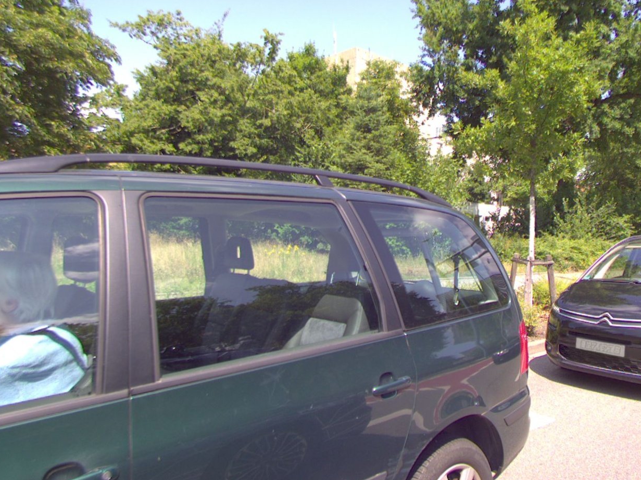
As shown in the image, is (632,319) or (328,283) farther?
(632,319)

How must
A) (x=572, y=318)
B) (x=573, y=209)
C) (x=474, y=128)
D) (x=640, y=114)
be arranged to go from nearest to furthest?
(x=572, y=318)
(x=474, y=128)
(x=640, y=114)
(x=573, y=209)

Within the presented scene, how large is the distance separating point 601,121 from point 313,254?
2523 cm

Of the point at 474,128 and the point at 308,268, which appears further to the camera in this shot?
the point at 474,128

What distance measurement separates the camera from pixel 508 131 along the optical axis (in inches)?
336

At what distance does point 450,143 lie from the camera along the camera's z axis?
894 cm

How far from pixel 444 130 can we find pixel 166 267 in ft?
26.5

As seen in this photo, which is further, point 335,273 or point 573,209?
point 573,209

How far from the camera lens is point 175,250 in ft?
5.77

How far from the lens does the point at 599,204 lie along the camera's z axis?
79.7 ft

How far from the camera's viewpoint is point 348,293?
375cm

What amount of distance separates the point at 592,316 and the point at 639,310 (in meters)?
0.45

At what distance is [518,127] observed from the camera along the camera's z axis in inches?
331

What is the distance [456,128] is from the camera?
846 centimetres

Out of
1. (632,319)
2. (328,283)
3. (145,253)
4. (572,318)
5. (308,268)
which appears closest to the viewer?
(145,253)

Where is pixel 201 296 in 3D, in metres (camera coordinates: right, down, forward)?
(-0.72, 0.33, 3.19)

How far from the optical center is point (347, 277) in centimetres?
371

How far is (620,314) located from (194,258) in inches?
185

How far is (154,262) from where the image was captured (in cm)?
171

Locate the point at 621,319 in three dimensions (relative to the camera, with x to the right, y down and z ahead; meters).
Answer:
(2.96, 0.75, 4.88)

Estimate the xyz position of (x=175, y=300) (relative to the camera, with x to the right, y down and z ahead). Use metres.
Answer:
(-0.85, 0.34, 3.11)

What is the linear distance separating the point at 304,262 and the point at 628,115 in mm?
25140

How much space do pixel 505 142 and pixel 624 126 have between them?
17.4 metres
